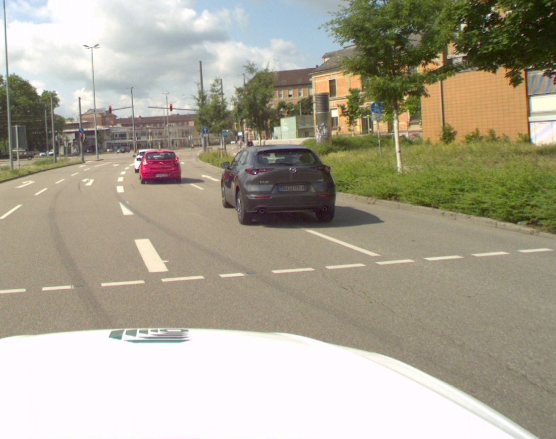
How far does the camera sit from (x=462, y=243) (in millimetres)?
8044

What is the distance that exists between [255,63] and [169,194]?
10816 millimetres

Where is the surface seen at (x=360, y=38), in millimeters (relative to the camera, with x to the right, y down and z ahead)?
(1927, -4401, 12511)

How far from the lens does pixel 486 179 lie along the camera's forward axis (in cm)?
1052

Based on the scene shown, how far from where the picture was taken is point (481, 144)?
28895 mm

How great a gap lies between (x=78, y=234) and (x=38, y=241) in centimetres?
77

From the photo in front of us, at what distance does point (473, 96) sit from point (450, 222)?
25541 millimetres

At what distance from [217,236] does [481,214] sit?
4895mm

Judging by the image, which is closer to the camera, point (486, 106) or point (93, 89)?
point (486, 106)

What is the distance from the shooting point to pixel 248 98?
2257 centimetres

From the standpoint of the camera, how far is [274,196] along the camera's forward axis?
8.86 m

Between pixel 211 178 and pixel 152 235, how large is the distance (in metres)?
14.7

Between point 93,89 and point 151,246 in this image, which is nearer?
point 151,246

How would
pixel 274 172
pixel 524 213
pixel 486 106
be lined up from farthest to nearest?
pixel 486 106 > pixel 524 213 > pixel 274 172

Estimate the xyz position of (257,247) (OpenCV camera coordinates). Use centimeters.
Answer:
(-37, 42, 772)

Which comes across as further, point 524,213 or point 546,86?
point 546,86

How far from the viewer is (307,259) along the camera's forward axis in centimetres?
691

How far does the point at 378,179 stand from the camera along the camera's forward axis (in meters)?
13.2

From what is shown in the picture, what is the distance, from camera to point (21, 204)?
12.8 m

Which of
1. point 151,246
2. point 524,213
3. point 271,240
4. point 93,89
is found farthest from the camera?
point 93,89

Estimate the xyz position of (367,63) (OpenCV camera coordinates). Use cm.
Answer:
(212, -387, 1284)

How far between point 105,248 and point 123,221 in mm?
2534

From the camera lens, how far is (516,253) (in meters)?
7.50
